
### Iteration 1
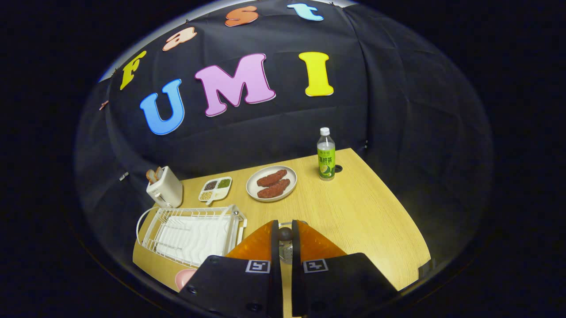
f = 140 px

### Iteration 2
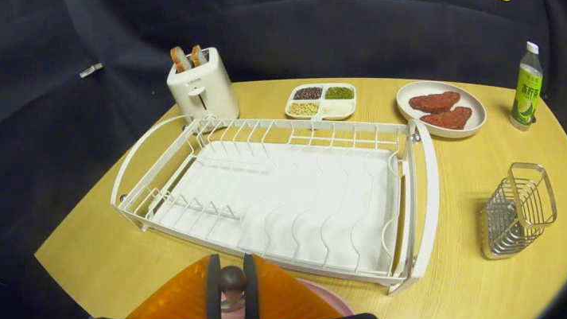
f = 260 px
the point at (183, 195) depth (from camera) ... 16.6in.
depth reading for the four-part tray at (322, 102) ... 22.3in.
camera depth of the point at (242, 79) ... 31.5in.
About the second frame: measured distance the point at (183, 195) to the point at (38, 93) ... 27.1in.
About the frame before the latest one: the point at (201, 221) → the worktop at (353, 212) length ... 20.0in.
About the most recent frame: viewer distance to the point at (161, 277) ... 11.8in.
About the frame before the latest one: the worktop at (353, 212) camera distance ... 14.6in.
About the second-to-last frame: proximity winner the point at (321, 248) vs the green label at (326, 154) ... The point at (321, 248).
